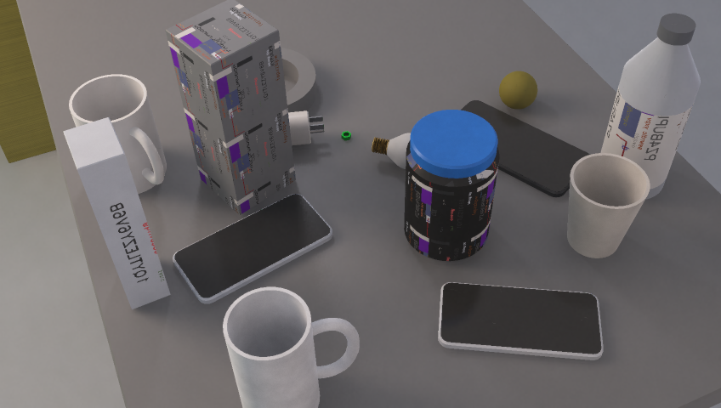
Depth of the mug at column 273, row 334 from the viewer in m?
Approx. 0.672 m.

Give me the range from the camera to the phone at column 530, row 151. [m]
Approx. 0.873 m.

Could you tell me how far apart point column 273, row 354 and point column 56, row 16 really are in m?
Approx. 0.627 m.

does point column 422, row 237 sit closer to the lens than the box at column 117, row 210 does
Yes or no?
No.

From the camera's point of view, is point column 56, row 16 or point column 641, row 362 farther away?
Point column 56, row 16.

Quick one: depth of the jar at column 450, row 184 in m?
Approx. 0.703 m.

Q: distance between the jar at column 450, row 184 and point column 422, row 237 in m?
Approx. 0.082 m.

